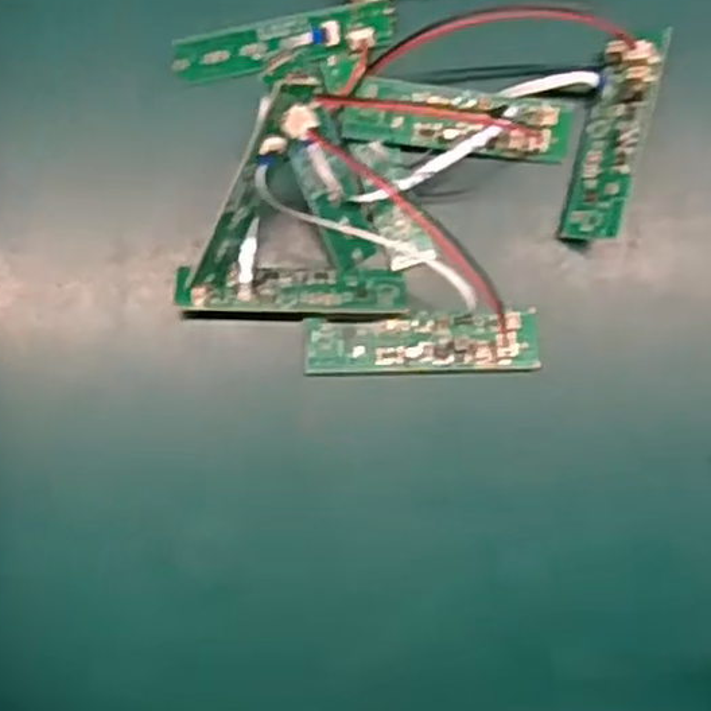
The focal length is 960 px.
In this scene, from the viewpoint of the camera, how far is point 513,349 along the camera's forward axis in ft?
1.138

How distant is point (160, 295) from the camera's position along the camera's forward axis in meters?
0.349

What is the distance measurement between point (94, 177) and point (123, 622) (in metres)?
0.162

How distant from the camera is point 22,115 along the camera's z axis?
0.351m

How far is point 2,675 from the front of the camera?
31.9cm

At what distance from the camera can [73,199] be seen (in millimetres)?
349

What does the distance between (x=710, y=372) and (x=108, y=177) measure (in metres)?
0.233

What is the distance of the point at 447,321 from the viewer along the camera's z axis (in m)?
0.350

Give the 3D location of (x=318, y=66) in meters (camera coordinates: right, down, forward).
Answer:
(-0.014, -0.110, 0.356)

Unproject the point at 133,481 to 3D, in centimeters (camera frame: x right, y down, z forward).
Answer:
(-8.0, 4.5, 34.0)

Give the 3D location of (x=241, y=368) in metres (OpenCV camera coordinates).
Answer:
(-0.042, 0.004, 0.346)

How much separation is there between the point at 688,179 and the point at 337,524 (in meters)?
0.182

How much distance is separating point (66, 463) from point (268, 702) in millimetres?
107

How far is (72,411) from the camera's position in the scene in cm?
34.0

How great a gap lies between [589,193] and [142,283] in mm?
167

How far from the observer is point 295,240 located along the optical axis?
0.360m

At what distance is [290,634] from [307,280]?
0.405ft

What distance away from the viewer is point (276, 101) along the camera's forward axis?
29.0cm
